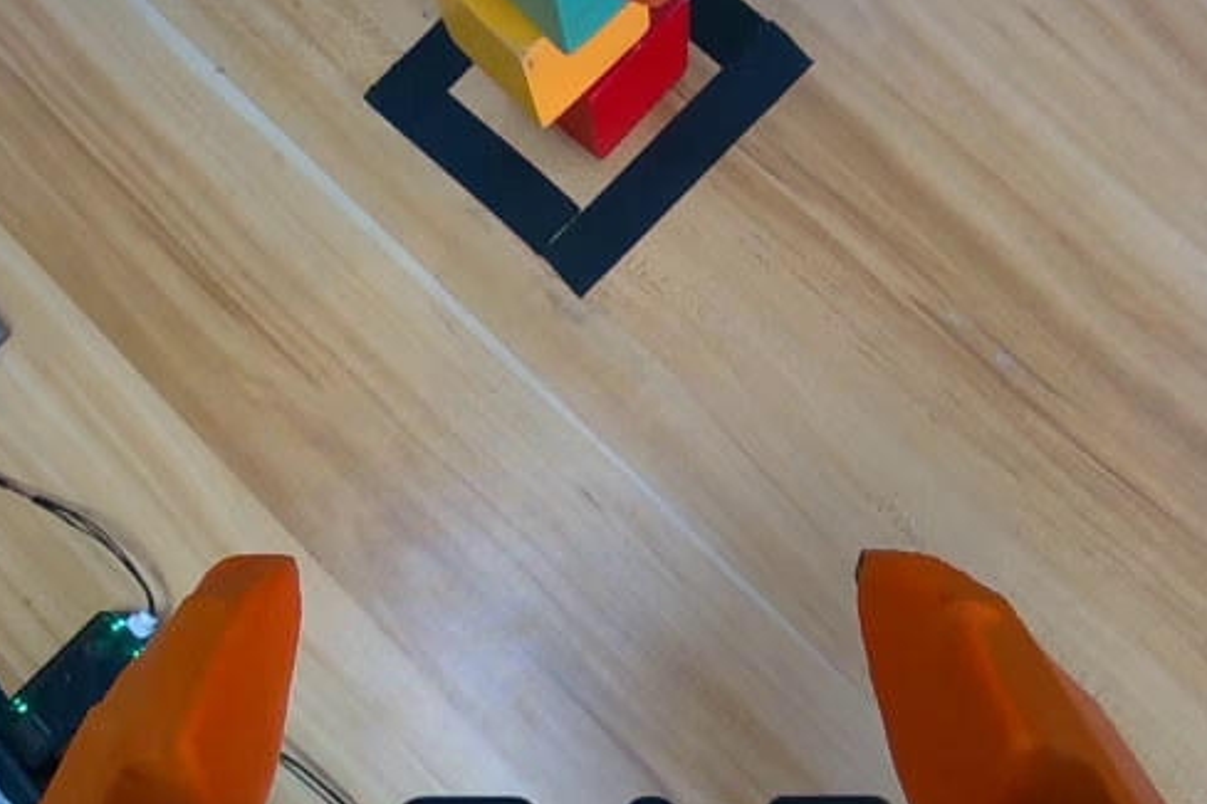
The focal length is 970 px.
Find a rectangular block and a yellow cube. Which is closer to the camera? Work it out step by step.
Rectangular block: pixel (644, 77), depth ≈ 28.6 cm
Yellow cube: pixel (500, 40), depth ≈ 23.5 cm
Depths: 23.5 < 28.6
Closer: yellow cube
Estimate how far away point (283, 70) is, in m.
0.325
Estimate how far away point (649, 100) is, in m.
0.297
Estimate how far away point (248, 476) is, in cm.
31.9
